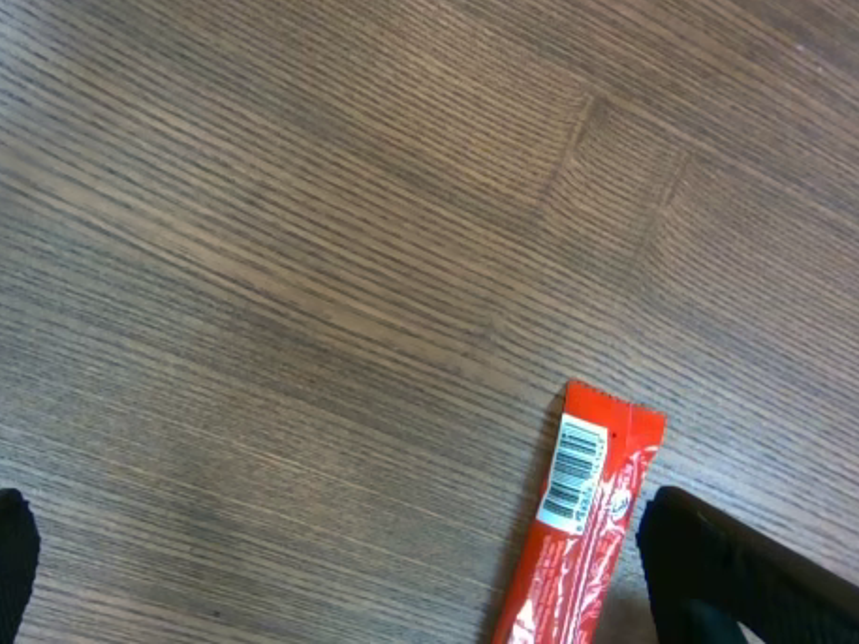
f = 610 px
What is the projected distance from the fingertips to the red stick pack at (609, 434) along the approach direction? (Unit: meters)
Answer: 0.077 meters
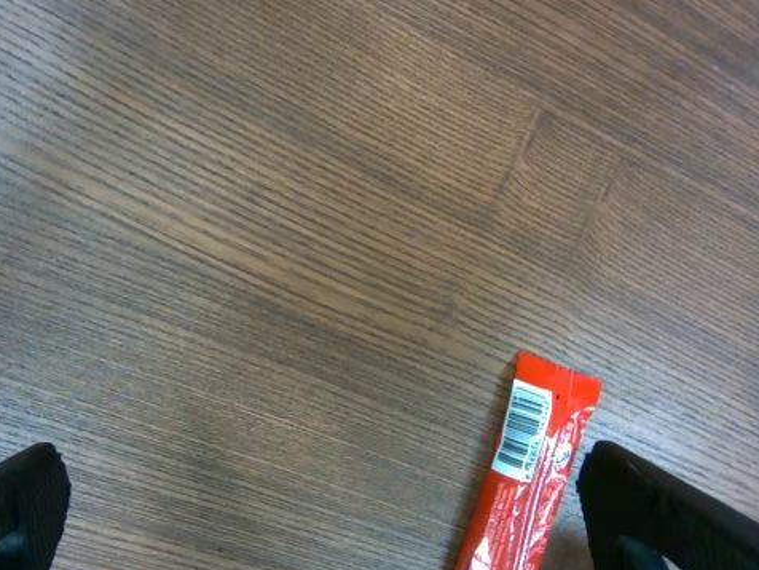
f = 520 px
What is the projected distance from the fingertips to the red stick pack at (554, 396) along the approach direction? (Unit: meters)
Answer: 0.077 meters
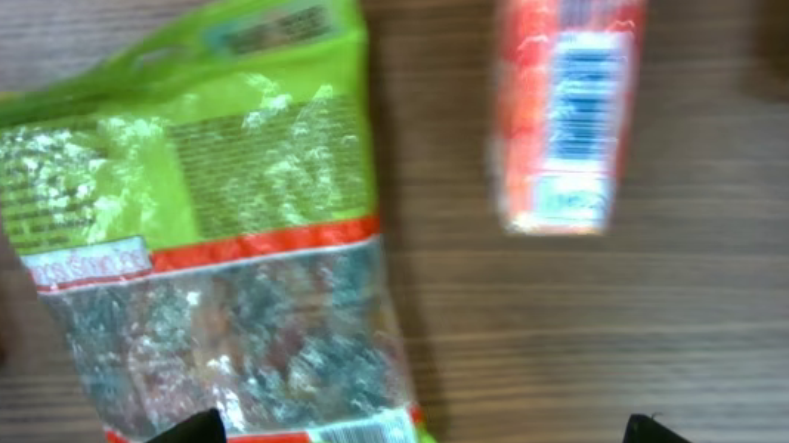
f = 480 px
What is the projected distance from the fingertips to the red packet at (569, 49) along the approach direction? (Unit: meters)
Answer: 0.049 meters
